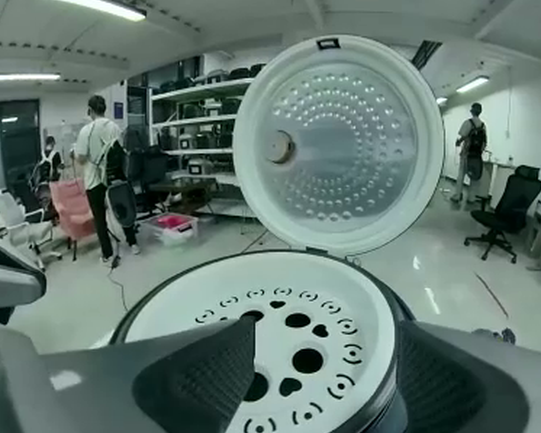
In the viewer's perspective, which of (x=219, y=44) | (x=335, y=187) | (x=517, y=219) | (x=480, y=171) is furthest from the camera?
(x=219, y=44)

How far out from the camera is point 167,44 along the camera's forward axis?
10.193 feet

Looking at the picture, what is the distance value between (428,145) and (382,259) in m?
2.068

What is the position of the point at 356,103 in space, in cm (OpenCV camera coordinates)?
(9.3, -13.2, 22.1)

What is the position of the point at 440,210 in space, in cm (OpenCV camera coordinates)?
(269.8, -9.6, 284.1)

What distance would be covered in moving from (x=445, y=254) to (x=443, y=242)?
0.300m

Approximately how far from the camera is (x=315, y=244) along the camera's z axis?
0.271 metres

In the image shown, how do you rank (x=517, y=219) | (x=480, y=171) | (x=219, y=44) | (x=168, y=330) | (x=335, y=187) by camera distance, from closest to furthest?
(x=168, y=330) → (x=335, y=187) → (x=517, y=219) → (x=480, y=171) → (x=219, y=44)

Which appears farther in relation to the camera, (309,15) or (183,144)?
(183,144)

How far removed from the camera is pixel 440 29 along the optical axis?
5.556 ft

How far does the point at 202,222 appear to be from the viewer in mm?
3174

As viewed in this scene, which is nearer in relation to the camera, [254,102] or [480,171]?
[254,102]

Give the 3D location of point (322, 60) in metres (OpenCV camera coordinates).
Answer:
(0.054, -0.190, 0.227)

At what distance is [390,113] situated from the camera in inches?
7.99

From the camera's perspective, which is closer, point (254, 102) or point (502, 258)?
point (254, 102)

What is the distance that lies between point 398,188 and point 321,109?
0.134 metres

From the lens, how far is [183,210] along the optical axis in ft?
9.289

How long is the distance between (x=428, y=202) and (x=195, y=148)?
3.470m

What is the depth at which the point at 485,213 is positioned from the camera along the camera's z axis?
178.1 cm

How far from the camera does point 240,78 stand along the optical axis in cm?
264.1

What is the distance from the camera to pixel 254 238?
104.74 inches

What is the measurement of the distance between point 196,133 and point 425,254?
11.294 feet

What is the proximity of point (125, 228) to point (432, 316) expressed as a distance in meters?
3.051
